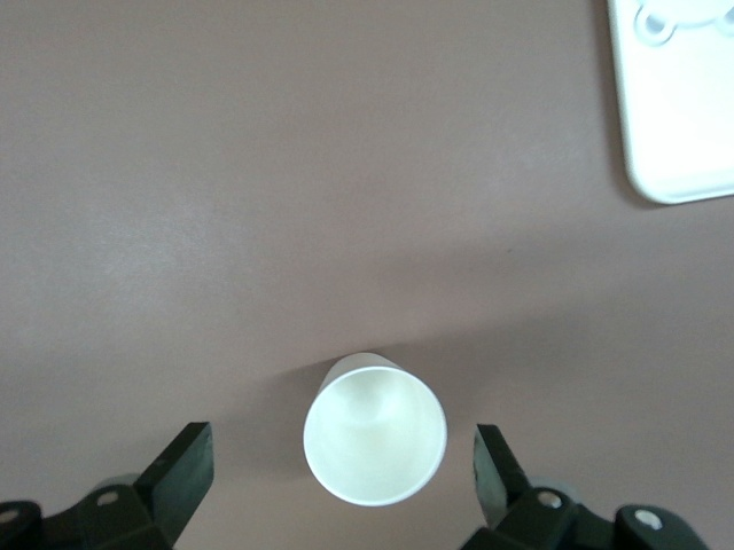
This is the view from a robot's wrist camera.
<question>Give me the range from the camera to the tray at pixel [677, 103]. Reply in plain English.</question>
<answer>Approximately 32.8 cm.</answer>
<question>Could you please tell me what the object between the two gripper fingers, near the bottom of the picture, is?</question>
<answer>It is a white cup, seen from above with its open top facing the camera.</answer>
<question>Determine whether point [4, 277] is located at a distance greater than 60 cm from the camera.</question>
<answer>No</answer>
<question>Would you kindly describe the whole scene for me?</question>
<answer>A white cup, seen from above, stands on a plain greyish-beige surface between two dark gripper fingers. Part of a pale, flat object with rounded corners and a line design on it enters at the top right. Soft shadows fall across the surface around the cup.</answer>
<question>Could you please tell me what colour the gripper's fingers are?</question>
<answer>Black</answer>
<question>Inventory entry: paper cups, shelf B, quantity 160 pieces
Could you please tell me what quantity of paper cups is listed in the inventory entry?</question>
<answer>160 pieces</answer>
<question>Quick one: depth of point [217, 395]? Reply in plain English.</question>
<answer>Maybe 31.2 cm.</answer>
